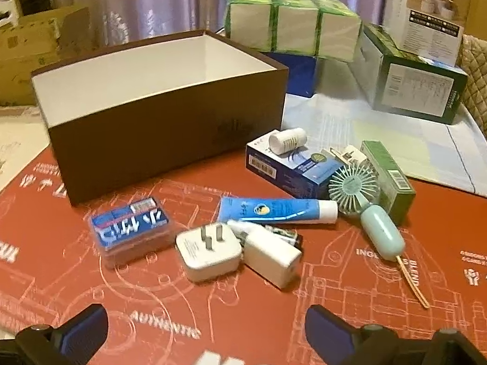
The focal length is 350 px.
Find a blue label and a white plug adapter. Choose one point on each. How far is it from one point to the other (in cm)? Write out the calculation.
Blue label: pixel (124, 224), depth ≈ 35.9 cm
White plug adapter: pixel (209, 249), depth ≈ 34.2 cm
Difference in the image plane ≈ 9.3 cm
Depth difference = 35.9 - 34.2 = 1.7 cm
Total distance = √(difference in the image plane² + depth difference²) = √(9.3² + 1.7²) = 9.5 cm
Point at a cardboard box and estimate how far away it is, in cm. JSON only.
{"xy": [137, 111], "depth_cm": 38.5}
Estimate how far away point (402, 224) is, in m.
0.403
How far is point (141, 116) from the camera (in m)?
0.394
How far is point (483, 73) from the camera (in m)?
0.600
